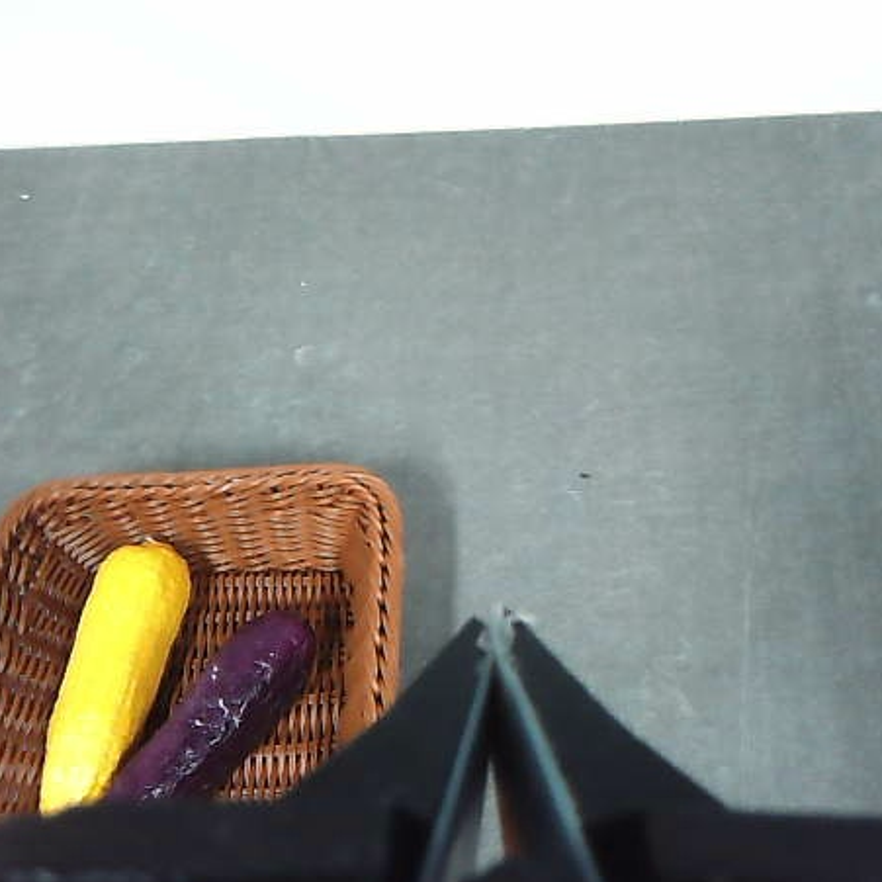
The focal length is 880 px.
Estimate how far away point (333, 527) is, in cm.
44.1
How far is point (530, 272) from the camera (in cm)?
56.8
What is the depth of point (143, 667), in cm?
40.3
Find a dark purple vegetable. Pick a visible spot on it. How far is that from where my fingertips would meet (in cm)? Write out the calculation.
Where the fingertips would meet: pixel (503, 636), depth ≈ 13.4 cm
Dark purple vegetable: pixel (225, 706), depth ≈ 38.4 cm
Forward = object depth - fingertip depth = 38.4 - 13.4 = 25.0 cm
Right of the fingertips ≈ -12.1 cm
Down from the fingertips ≈ 7.9 cm
Total distance = sqrt(forward^2 + right^2 + down^2) = sqrt(25.0^2 + (-12.1)^2 + 7.9^2) = 28.9 cm
